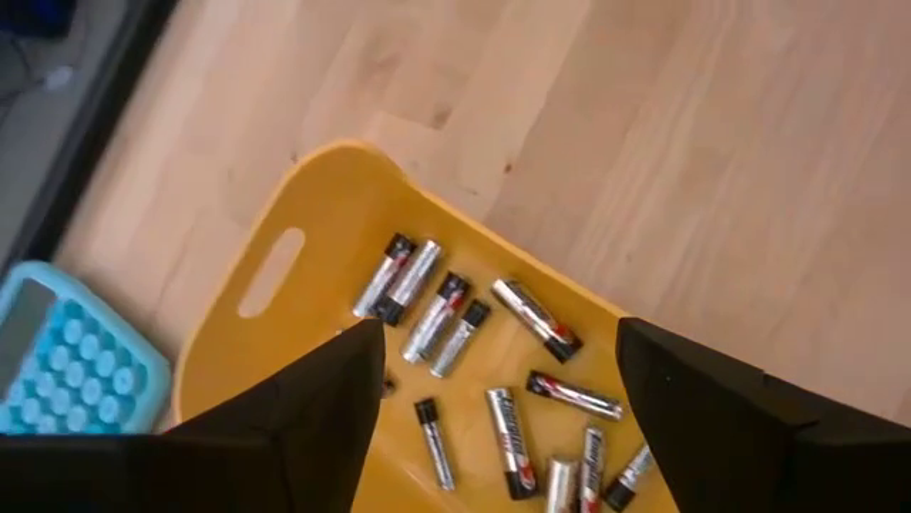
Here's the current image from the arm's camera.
The dark battery @ 543,384 is positioned to the gripper's right.
Counting only the direction the gripper points, the dark battery @ 543,384 is ahead of the jaw tips by seven centimetres.
The sideways and vertical offset from the gripper's axis to the yellow tray @ 349,198 is six centimetres to the left and one centimetre up.
